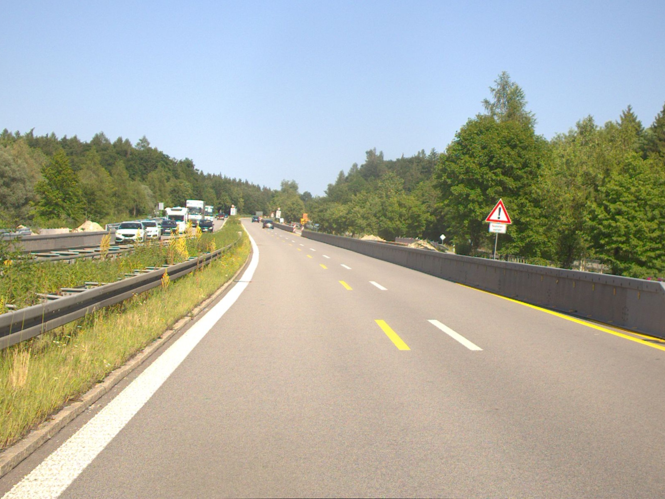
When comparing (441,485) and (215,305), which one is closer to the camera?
(441,485)

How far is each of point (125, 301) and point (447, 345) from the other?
437 cm

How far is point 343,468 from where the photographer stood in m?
9.14

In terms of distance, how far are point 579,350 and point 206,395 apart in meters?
6.44

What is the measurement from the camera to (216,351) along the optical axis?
1763 centimetres

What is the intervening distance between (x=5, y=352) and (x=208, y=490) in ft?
12.0

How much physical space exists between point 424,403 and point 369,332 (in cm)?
830

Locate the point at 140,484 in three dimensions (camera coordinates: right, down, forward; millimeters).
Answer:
(-1145, 1389, 8482)

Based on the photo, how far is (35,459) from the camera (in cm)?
928

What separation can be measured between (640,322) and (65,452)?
13.9 metres

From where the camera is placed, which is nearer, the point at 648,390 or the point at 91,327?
the point at 648,390

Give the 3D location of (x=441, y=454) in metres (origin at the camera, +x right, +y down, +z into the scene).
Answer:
(0.74, 1.39, 9.74)

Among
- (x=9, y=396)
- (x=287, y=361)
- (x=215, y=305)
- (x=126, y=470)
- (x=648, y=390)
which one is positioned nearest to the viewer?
(x=126, y=470)

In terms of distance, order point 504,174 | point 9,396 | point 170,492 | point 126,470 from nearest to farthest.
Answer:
point 170,492 < point 126,470 < point 9,396 < point 504,174

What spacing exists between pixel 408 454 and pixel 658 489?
1911 mm

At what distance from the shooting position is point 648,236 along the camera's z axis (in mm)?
49619

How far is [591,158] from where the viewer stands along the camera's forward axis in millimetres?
57927

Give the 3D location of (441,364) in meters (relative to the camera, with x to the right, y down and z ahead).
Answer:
(1.24, 1.30, 16.17)

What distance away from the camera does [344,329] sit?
21283 mm

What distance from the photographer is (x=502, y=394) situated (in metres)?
13.2

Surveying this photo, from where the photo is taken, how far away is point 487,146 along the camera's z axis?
7877 centimetres

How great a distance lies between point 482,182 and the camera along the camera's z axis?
78.6 metres

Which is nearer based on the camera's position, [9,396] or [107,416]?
[9,396]
